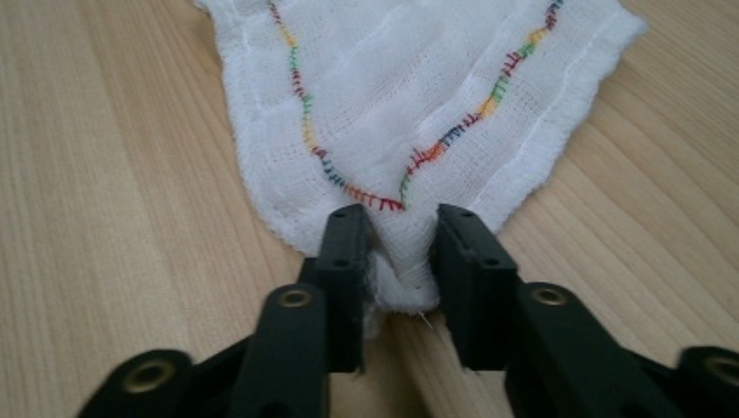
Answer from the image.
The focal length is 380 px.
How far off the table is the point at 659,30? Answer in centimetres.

0.0

